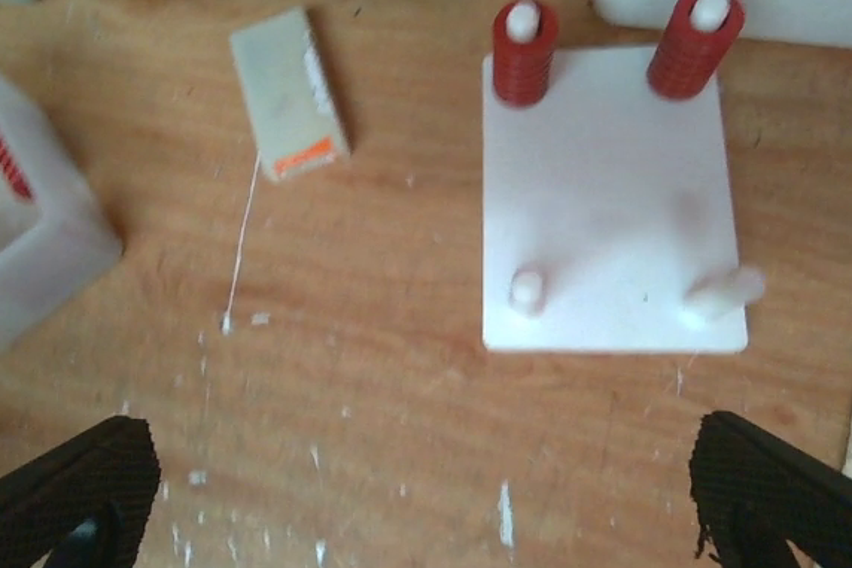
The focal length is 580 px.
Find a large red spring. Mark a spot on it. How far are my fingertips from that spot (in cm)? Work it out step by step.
Where the fingertips would meet: at (423, 441), depth ~ 9.6 cm
Large red spring: at (696, 42), depth ~ 25.1 cm
Ahead = object depth - fingertip depth = 25.1 - 9.6 = 15.5 cm
Right of the fingertips ~ 12.1 cm
Down from the fingertips ~ -12.0 cm
Straight-line distance = sqrt(ahead**2 + right**2 + down**2) = sqrt(15.5**2 + 12.1**2 + (-12.0)**2) = 23.0 cm
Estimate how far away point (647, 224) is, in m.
0.281
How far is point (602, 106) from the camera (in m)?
0.301
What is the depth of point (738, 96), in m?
0.308
